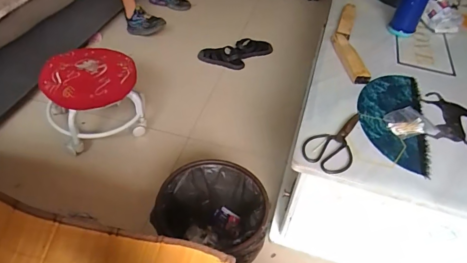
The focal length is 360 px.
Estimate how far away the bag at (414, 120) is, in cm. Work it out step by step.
Opposite edges: (383, 117), (439, 132)
True span ~ 13.1 cm
Span in the image = sqrt((439 - 383)**2 + (132 - 117)**2) = 58 px
Distance from the camera = focal length * true span / span in the image = 360 * 13.1 / 58 = 81.3 cm
